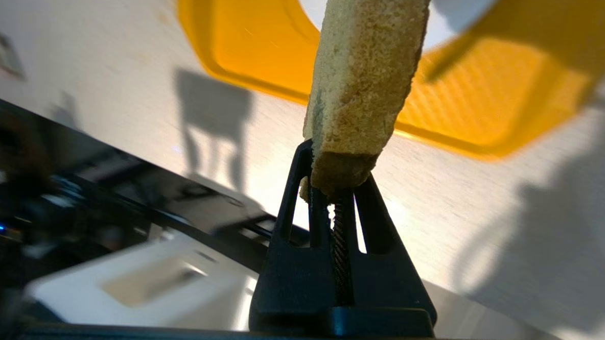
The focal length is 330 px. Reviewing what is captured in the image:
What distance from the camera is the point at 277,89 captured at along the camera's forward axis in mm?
402

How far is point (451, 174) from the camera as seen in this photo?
348 millimetres

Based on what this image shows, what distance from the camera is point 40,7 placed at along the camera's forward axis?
1.786 ft

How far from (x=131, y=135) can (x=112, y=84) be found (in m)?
0.088

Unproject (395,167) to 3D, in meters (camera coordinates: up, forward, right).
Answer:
(0.002, 0.374, 0.104)

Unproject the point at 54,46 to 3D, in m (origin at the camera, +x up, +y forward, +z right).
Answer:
(0.218, 0.570, -0.435)

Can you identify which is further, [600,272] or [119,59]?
[119,59]

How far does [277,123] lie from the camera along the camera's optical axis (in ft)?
1.401

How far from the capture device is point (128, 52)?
1.612 feet

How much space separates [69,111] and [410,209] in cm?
64.9

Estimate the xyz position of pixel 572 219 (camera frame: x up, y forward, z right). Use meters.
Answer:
(-0.046, 0.311, 0.250)

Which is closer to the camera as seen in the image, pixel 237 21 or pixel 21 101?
pixel 237 21

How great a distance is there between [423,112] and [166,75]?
356 mm

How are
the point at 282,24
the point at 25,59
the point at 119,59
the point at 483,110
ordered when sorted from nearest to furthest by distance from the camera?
the point at 483,110, the point at 282,24, the point at 119,59, the point at 25,59

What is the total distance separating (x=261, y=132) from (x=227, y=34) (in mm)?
130

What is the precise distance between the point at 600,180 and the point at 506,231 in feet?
0.295

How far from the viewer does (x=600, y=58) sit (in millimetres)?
252

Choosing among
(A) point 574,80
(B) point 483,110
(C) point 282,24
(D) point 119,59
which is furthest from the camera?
(D) point 119,59

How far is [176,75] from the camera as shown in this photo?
1.528 feet

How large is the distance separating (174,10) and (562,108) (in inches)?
17.02

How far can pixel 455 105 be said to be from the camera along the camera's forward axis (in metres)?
0.318

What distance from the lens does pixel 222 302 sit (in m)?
0.435

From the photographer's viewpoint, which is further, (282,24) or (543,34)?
(282,24)
